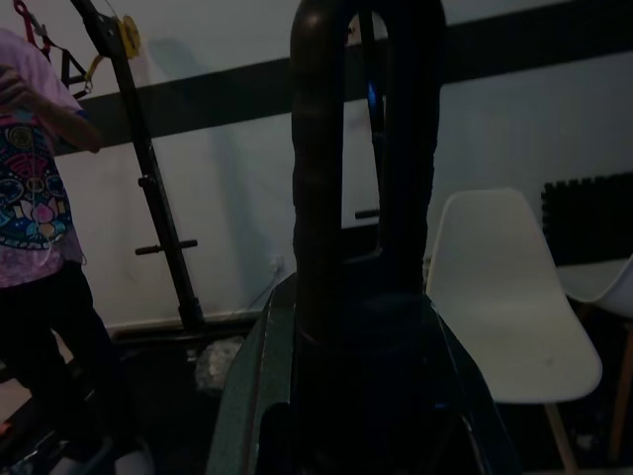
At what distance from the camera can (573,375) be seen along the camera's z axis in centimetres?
87.8

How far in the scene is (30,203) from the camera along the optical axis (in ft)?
3.82

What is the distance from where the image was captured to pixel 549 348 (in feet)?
3.13

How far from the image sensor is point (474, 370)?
0.257 feet

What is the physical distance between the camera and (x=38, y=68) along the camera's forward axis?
1.15 m

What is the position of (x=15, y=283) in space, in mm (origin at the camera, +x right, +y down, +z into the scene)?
(-888, 137, 1164)

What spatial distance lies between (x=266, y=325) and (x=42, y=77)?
1.43 m

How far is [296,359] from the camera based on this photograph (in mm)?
71

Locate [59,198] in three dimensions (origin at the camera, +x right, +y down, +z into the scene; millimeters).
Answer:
(-805, -120, 1238)

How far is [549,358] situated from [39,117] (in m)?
1.41

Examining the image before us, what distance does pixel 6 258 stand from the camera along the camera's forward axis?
1147mm

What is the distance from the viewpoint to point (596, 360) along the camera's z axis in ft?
2.92

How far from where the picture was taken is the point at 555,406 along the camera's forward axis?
93.8 centimetres

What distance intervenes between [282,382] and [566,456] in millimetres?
1172

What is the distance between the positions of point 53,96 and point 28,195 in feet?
0.99

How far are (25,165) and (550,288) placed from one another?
59.81 inches

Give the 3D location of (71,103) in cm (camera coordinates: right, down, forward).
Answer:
(-75.0, -40.7, 120.7)
